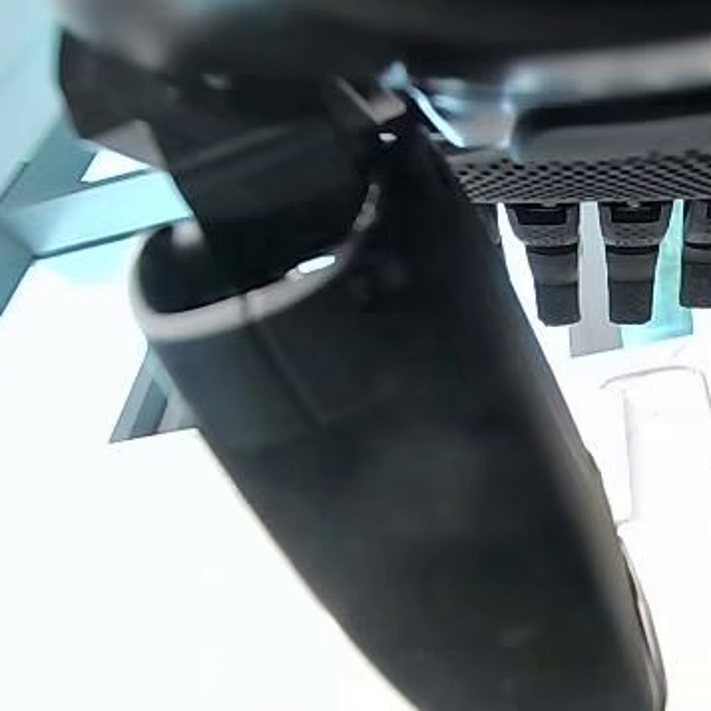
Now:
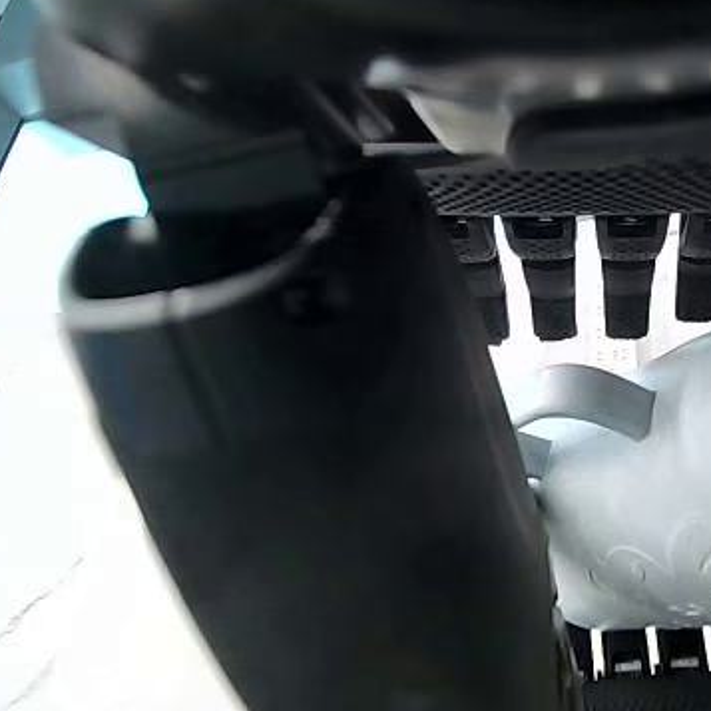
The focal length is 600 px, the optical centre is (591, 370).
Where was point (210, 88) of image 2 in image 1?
on the gripper
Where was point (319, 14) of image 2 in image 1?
on the gripper
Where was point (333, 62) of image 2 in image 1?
on the gripper
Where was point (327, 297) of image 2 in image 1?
on the gripper
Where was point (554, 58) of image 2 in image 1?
on the gripper
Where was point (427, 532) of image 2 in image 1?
on the gripper
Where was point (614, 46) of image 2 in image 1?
on the gripper
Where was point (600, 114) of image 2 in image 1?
on the gripper
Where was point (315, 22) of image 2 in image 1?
on the gripper
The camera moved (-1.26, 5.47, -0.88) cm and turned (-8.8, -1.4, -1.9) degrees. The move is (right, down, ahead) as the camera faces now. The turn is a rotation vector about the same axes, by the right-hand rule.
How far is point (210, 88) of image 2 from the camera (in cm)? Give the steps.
Match in image 1: it moves with the camera, so can't triangulate
Depth by eye ≈ 4.8 cm
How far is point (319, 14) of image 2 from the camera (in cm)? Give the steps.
Match in image 1: it moves with the camera, so can't triangulate
Depth by eye ≈ 4.3 cm
